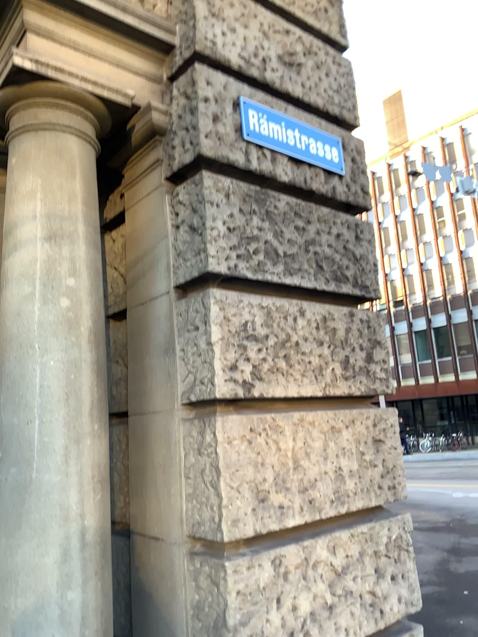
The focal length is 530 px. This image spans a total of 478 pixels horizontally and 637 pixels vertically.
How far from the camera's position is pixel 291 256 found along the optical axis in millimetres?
2430

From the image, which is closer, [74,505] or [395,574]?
[74,505]

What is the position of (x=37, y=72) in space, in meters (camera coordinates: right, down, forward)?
(-0.79, -0.95, 2.08)

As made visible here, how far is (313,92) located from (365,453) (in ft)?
6.14

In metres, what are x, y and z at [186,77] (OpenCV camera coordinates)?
(-0.23, -1.05, 2.37)

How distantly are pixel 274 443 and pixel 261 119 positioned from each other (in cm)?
147

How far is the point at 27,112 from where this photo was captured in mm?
2115

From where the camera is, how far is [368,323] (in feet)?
8.84

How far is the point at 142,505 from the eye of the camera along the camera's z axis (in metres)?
2.32

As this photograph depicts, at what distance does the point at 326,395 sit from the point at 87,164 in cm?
145

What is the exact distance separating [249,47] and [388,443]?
2.06m

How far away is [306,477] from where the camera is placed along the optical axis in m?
2.21

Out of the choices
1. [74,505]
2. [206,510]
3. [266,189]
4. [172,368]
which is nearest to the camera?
[74,505]

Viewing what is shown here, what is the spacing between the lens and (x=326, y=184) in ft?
8.84

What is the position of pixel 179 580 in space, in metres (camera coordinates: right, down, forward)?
(-0.23, 1.04, 2.06)

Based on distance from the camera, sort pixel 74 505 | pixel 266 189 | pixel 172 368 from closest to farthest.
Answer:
1. pixel 74 505
2. pixel 172 368
3. pixel 266 189

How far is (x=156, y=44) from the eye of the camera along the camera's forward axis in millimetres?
2471

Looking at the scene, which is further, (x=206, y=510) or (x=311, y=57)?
(x=311, y=57)

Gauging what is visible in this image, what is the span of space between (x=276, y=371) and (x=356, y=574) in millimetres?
951

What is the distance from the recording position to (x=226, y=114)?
2.35 m

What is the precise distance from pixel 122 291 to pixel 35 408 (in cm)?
86

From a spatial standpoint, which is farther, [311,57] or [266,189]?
[311,57]

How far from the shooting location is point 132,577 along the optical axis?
7.91 feet
